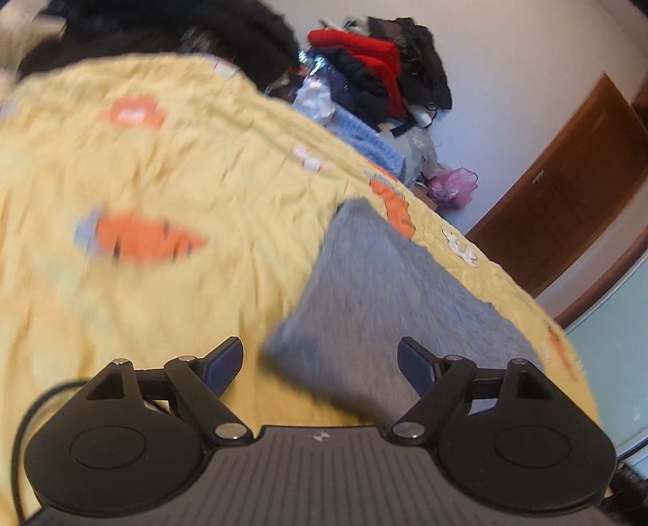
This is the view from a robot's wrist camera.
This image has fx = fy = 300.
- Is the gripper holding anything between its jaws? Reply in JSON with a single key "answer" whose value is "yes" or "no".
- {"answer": "no"}
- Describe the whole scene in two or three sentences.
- A black two-sided gripper is held over a bed with a yellow patterned cover, and a grey piece of fabric lies on the bed in front of it. Behind the bed is a pile of clothes and bags, including red and black items, against a pale wall. A brown wooden door stands at the right.
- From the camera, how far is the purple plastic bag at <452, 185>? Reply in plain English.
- I'd estimate 1.828 m.
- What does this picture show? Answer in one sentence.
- It shows a black gripper in front of a grey cloth item lying on a yellow patterned bed cover, with a heap of clothes and a brown door in the background.
